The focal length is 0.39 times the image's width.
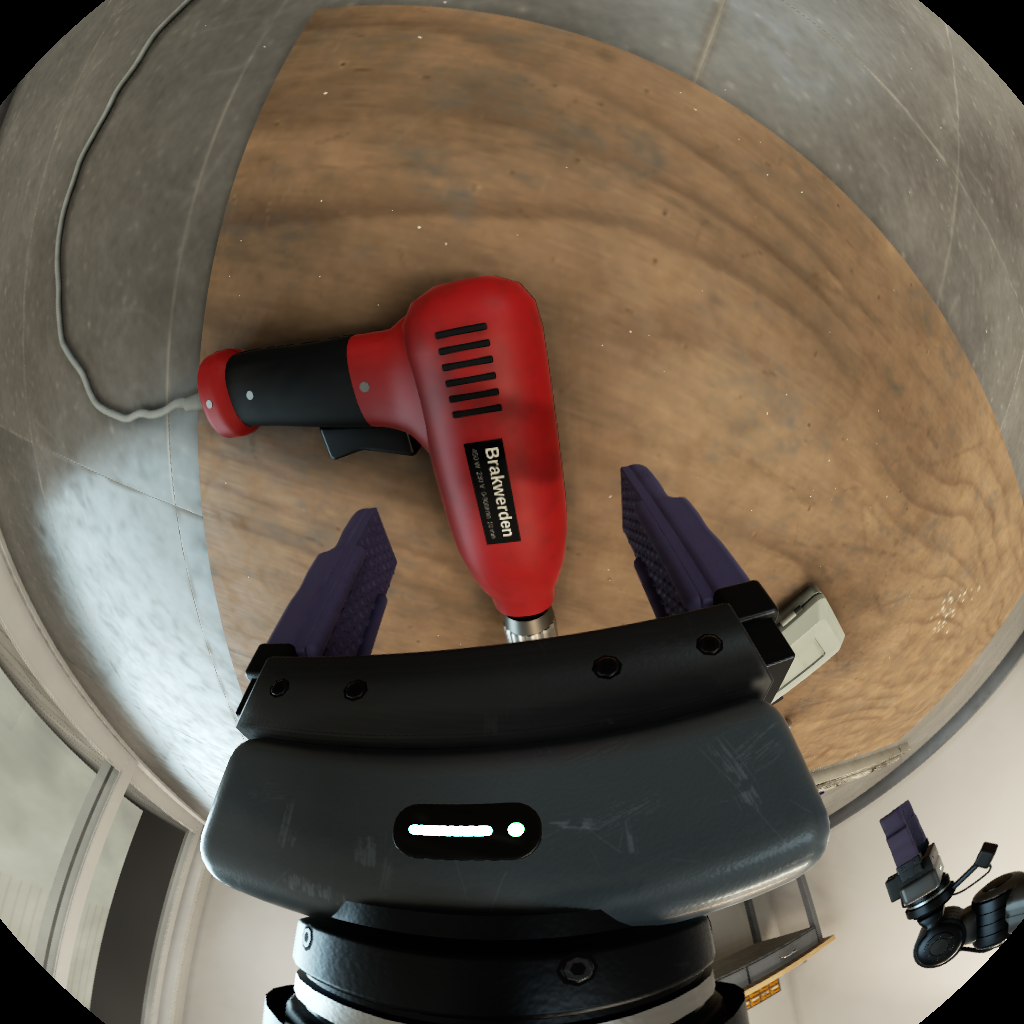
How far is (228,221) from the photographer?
0.473ft

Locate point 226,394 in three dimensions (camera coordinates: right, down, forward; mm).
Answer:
(-148, -61, 161)

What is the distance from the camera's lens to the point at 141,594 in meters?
0.296

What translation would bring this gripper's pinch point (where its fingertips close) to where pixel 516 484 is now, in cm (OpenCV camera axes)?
(0.6, -1.4, 1.4)

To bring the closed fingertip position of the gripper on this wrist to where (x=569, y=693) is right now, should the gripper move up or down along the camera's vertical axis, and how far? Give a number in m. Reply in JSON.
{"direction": "down", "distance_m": 0.025}

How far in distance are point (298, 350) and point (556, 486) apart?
0.141 meters

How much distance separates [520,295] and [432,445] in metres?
0.074

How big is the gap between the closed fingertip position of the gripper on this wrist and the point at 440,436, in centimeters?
4.3

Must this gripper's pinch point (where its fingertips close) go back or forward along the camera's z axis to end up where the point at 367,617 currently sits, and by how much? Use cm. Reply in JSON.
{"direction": "back", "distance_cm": 2.9}

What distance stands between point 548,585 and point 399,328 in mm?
147

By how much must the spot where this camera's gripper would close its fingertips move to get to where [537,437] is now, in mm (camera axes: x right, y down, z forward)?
(15, -33, 9)

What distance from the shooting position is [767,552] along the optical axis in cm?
26.8

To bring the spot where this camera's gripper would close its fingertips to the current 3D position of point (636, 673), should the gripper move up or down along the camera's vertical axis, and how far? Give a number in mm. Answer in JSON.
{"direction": "down", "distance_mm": 23}

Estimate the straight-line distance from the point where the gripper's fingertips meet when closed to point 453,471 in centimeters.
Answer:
3.2

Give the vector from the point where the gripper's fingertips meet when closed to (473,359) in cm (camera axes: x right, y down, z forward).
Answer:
(-1.0, -6.0, -1.3)

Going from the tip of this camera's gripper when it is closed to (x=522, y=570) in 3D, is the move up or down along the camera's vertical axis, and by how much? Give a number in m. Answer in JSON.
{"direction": "down", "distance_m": 0.027}

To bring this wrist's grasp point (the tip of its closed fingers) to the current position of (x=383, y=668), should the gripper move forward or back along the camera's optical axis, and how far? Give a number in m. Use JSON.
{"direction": "back", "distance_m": 0.089}

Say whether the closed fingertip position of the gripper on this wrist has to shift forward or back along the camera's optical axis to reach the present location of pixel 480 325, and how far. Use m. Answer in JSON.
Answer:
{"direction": "back", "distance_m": 0.020}

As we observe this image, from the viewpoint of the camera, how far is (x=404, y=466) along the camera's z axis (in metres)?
0.228

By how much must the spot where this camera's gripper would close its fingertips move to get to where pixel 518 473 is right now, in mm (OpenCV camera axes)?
(7, -18, 12)
